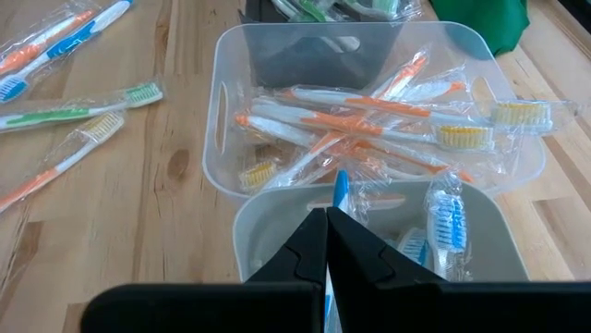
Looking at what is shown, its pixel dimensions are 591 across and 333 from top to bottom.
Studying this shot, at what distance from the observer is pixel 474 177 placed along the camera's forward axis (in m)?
0.169

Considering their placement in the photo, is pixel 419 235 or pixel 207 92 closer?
pixel 419 235

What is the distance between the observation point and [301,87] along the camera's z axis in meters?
0.237

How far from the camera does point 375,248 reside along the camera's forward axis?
71 mm

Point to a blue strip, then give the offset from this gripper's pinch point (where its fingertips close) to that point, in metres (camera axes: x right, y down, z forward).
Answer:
(341, 188), offset (0.009, -0.008, 0.037)

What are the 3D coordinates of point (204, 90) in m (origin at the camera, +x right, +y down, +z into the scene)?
(-0.095, -0.075, 0.293)

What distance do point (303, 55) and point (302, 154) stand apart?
0.280 ft

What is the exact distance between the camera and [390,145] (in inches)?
7.77

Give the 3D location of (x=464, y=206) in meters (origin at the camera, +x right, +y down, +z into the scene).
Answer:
(0.085, 0.021, 0.156)

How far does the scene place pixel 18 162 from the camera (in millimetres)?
246

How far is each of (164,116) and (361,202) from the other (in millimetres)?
208

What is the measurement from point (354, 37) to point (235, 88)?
100mm

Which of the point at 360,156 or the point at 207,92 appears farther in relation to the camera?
the point at 207,92

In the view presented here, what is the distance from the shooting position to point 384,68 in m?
0.258

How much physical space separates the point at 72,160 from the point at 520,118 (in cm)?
32.4

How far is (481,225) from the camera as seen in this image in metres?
0.154

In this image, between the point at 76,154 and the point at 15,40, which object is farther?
the point at 15,40

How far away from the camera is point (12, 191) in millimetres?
231
